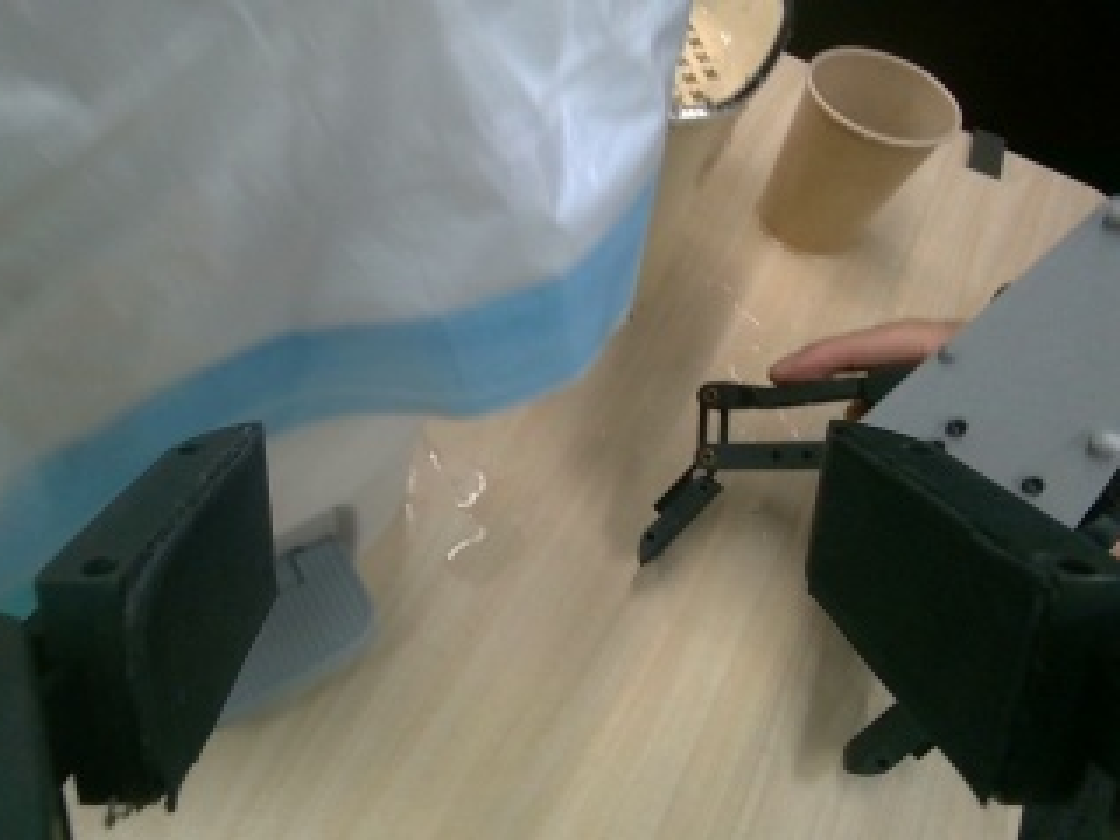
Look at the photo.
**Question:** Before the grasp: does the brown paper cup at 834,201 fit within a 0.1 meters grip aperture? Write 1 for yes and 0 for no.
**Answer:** 1

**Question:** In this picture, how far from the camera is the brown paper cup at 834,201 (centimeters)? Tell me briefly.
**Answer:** The distance from the camera to the brown paper cup at 834,201 is 37.1 centimeters.

